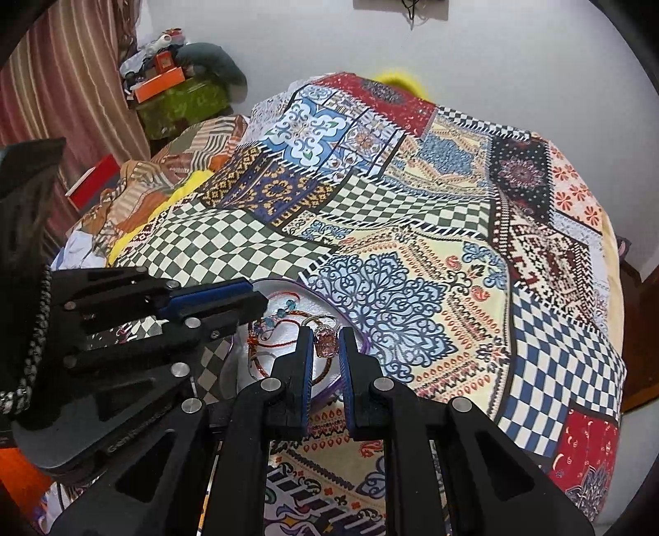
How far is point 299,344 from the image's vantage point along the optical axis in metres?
0.104

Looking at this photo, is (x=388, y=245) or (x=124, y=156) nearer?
(x=388, y=245)

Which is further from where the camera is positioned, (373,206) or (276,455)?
(373,206)

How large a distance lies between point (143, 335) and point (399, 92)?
2.205ft

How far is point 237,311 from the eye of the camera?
0.129m

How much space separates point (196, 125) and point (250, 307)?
1047 mm

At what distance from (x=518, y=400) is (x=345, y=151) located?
0.374 m

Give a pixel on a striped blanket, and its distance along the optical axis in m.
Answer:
(173, 164), 0.742 m

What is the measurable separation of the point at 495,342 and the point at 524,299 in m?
0.078

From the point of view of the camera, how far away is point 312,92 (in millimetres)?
376

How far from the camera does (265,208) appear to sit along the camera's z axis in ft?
0.968

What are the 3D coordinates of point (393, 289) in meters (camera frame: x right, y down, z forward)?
(0.057, 0.013, 0.196)

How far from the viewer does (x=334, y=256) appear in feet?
0.758

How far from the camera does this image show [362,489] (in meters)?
0.097

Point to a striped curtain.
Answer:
[61,83]

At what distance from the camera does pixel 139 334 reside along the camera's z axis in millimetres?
196

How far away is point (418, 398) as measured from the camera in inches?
2.82

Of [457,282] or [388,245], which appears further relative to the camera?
[388,245]

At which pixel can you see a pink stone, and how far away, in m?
(325,344), 0.154 m

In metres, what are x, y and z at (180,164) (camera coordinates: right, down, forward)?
(-0.499, -0.382, 0.740)
